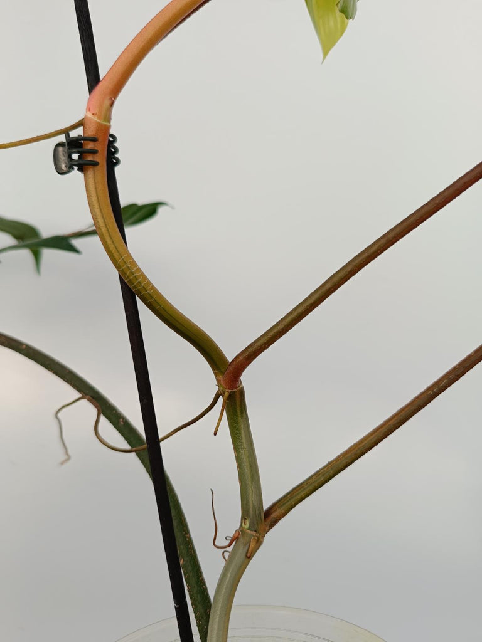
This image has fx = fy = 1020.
**Question:** Grasp planning: width of the black plastic plant clip at <76, 152>? Tell me briefly.
**Answer:** About 0.5in.

**Question:** Please report the distance between the lens and the black plastic plant clip at <76, 152>. Tell me briefly.
**Answer:** Maybe 14.1in.

**Question:** How long is the black plastic plant clip at <76, 152> physically? Tell me briefly.
**Answer:** 0.9in.

